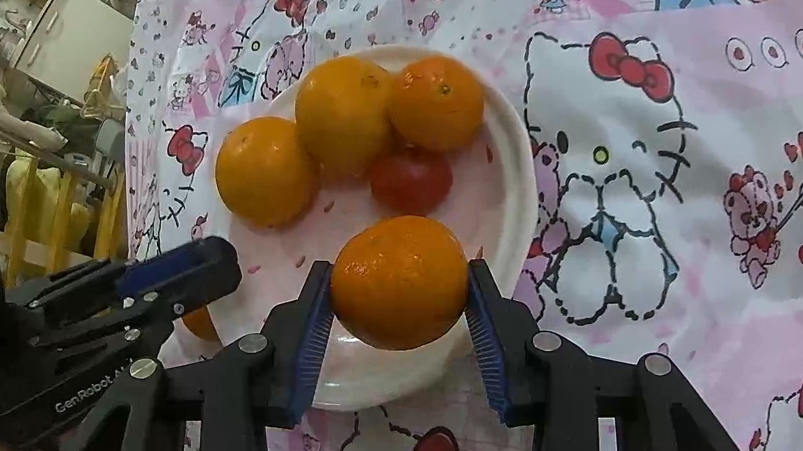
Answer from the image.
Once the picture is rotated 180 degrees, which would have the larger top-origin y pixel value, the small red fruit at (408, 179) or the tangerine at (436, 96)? the tangerine
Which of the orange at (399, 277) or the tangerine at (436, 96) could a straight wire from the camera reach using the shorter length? the orange
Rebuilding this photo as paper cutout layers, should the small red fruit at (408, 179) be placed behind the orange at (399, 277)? yes
